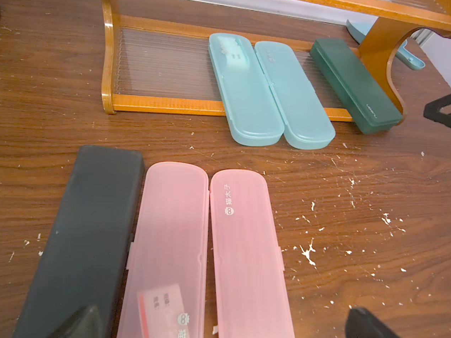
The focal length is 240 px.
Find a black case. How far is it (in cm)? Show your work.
Pixel: (95, 240)
Edges: (45, 248), (122, 276)
Size in the image = √((122 − 45)² + (276 − 248)²) = 82 px
True size ≈ 7.3 cm
Depth = focal length × true size / size in the image = 240 × 7.3 / 82 = 21.4 cm
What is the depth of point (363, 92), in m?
0.408
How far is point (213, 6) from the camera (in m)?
0.514
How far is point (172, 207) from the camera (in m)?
0.264
